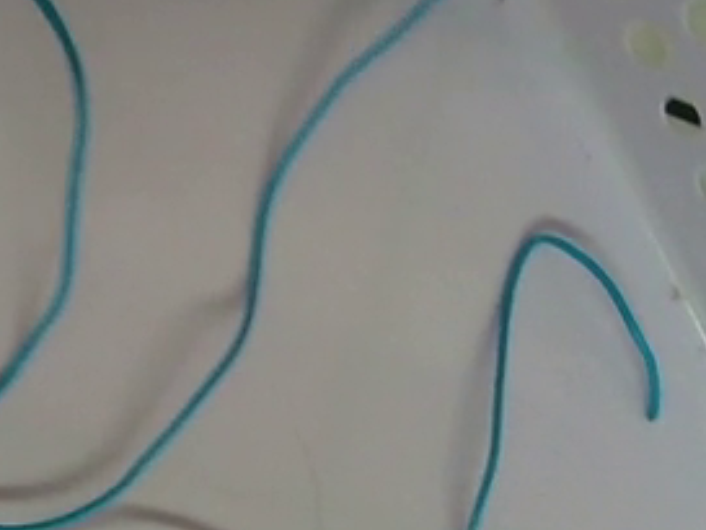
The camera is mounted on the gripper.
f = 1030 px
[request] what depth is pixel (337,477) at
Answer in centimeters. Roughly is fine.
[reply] About 20cm
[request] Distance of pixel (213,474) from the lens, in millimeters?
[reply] About 188mm
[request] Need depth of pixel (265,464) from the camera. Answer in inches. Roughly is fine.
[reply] About 8in
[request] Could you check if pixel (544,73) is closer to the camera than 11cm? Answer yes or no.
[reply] No
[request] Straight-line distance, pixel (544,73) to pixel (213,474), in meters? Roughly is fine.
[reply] About 0.10m
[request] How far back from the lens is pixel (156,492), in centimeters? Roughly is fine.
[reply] About 18cm
